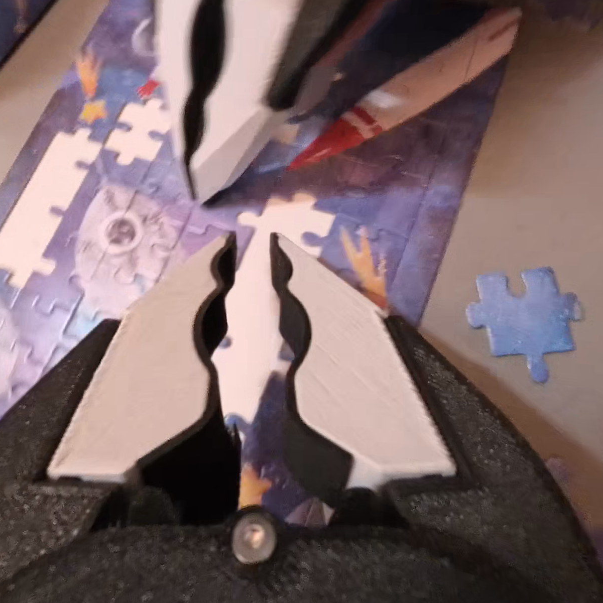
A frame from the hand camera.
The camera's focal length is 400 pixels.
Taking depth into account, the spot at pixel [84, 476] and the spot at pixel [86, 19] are 26.2 centimetres apart.
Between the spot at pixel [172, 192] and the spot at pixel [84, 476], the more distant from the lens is the spot at pixel [172, 192].
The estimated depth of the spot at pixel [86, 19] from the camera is 21.3 centimetres.
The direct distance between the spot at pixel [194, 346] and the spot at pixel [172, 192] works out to 12.3 centimetres.
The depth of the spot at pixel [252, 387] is 16.2 centimetres.
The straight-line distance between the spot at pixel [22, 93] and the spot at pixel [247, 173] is 14.7 centimetres.
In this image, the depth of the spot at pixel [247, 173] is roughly 18.2 centimetres.
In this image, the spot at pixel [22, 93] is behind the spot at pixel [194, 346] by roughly 12.1 centimetres.
